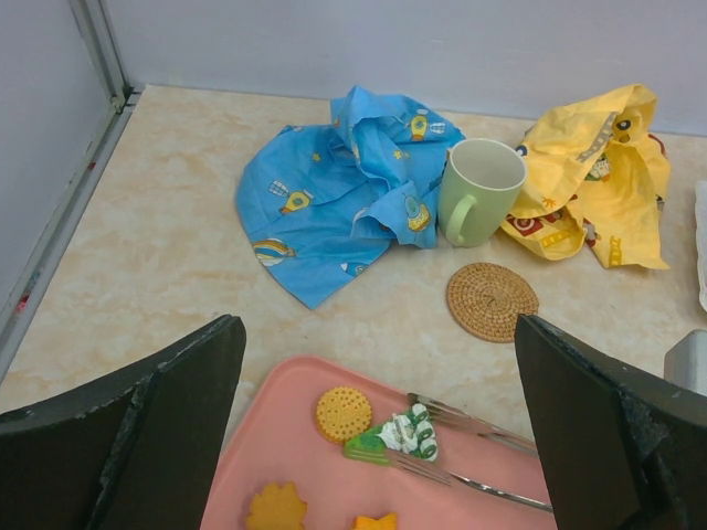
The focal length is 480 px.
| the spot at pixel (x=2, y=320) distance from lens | 49.4 cm |
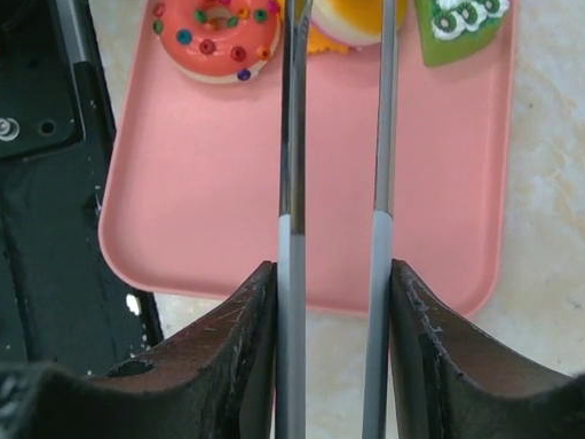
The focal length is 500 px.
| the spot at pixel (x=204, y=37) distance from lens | 26.9 cm |
